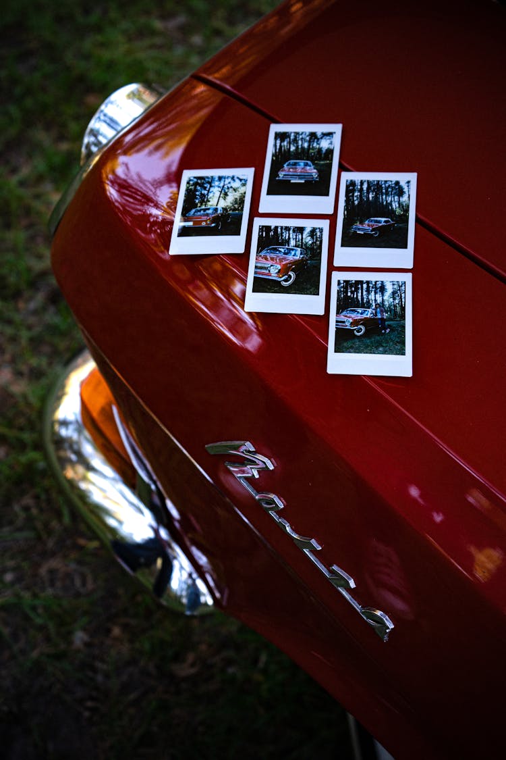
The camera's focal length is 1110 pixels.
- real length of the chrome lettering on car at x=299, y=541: 0.197 m
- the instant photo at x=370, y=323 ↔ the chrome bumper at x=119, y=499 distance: 0.337 m
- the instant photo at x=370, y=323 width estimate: 0.063 m
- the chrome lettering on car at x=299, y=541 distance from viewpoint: 0.837 m
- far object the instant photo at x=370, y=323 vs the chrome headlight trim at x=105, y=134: the chrome headlight trim
